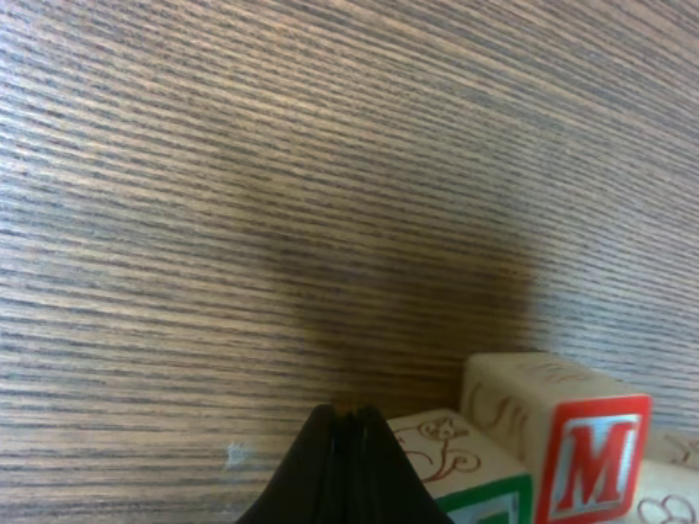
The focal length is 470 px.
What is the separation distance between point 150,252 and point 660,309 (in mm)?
150

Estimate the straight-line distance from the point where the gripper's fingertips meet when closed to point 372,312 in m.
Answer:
0.028

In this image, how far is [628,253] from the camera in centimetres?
14.0

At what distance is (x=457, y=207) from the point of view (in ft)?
0.381

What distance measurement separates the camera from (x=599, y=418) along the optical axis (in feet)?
0.319

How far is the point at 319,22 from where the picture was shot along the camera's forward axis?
0.098 m

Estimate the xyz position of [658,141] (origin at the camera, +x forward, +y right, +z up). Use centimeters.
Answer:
(13.8, 9.2, 3.6)

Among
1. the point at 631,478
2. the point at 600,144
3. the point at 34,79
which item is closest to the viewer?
the point at 34,79

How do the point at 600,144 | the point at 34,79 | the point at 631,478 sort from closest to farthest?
the point at 34,79 → the point at 631,478 → the point at 600,144

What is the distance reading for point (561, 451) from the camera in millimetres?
95

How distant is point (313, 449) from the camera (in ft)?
0.238

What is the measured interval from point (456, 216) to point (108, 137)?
0.255ft

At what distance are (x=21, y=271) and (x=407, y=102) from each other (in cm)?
8.5

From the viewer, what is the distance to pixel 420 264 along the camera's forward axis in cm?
11.4

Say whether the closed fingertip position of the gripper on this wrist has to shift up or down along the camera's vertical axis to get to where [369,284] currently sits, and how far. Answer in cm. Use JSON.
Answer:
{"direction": "up", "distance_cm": 2.9}

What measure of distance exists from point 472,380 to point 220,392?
6.1cm

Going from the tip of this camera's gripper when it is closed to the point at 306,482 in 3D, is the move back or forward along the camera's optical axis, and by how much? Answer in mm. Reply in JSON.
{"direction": "back", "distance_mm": 32}

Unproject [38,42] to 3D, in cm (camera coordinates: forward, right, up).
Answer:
(8.1, -5.4, 3.8)

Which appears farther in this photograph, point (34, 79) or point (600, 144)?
point (600, 144)

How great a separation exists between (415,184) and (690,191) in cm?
9.8

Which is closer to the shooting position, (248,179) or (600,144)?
(248,179)

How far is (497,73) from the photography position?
11.5cm

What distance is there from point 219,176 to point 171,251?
18 mm

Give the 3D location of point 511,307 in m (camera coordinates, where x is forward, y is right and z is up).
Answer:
(0.126, 0.044, -0.012)

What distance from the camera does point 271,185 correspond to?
0.099 m

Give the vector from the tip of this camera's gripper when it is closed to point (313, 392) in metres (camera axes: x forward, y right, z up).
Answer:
(0.014, -0.008, 0.004)
